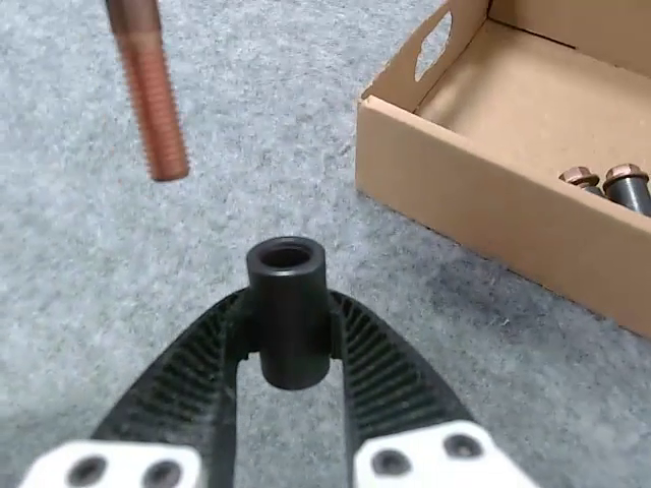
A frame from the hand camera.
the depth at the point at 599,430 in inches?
about 7.2 inches
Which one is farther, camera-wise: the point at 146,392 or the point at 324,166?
the point at 324,166
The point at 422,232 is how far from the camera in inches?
about 9.0 inches
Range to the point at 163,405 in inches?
about 3.5 inches
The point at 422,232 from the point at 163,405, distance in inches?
about 6.6 inches
